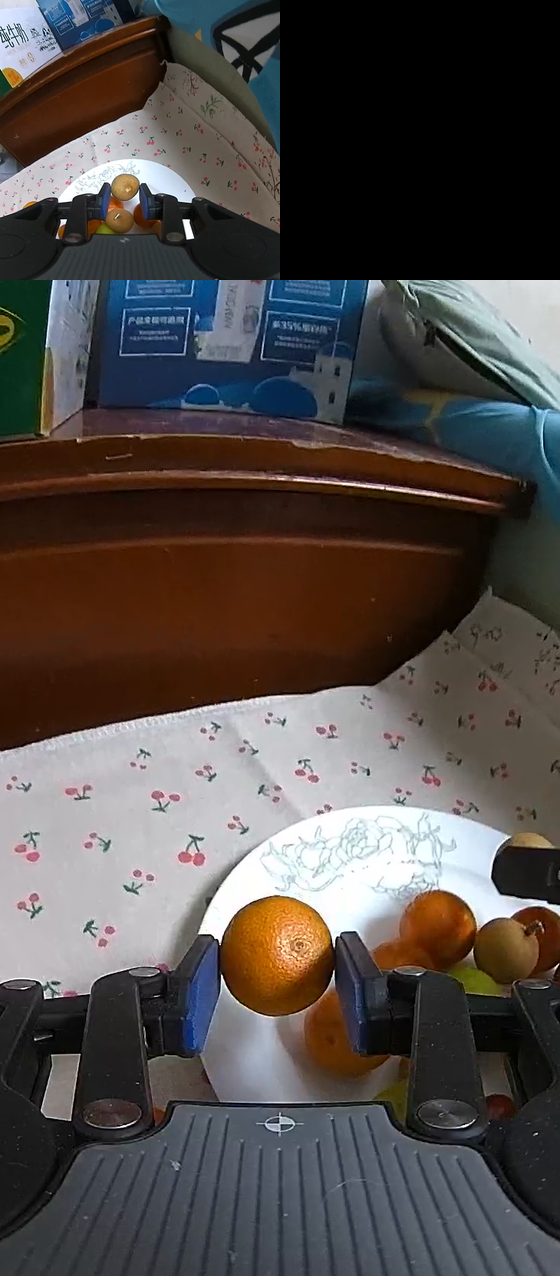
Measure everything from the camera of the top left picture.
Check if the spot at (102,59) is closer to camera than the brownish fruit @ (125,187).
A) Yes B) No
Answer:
B
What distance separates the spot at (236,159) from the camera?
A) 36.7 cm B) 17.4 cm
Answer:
B
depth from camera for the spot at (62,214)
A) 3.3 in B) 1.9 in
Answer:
A
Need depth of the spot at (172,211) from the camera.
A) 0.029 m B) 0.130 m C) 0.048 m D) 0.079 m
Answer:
D
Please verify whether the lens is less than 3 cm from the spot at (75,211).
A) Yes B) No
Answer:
B
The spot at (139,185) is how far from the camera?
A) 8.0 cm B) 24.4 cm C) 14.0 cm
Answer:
C
